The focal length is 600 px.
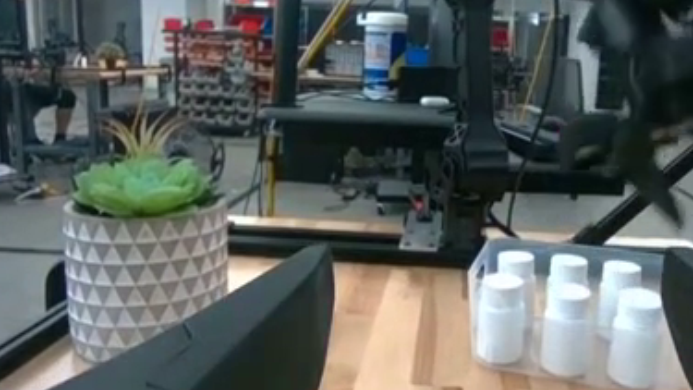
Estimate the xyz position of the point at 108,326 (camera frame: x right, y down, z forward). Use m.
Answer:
(-0.197, 0.110, 0.550)

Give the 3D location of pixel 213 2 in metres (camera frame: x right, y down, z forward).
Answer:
(-1.087, -1.615, 5.183)

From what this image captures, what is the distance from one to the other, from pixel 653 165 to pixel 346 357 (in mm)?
322

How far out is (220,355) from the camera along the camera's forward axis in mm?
70

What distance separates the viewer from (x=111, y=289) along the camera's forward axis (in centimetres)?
54.1

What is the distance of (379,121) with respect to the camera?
4.018 ft

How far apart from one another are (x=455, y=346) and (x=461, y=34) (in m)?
0.371

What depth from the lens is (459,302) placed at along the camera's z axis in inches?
26.79

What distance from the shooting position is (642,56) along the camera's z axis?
0.431 metres

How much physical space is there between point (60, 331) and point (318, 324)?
0.587 meters

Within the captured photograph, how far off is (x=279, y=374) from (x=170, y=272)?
0.485 m

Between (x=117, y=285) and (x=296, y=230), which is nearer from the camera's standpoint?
(x=117, y=285)

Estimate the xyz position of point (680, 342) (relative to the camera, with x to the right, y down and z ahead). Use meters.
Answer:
(0.055, 0.025, 0.092)

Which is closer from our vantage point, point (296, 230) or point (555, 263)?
point (555, 263)

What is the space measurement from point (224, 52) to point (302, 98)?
3649 millimetres

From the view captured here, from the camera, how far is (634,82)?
435mm

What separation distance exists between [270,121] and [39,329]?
0.737 m

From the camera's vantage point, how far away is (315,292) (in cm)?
9.6

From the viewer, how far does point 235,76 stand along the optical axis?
4.834 metres

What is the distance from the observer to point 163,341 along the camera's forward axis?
7.5cm
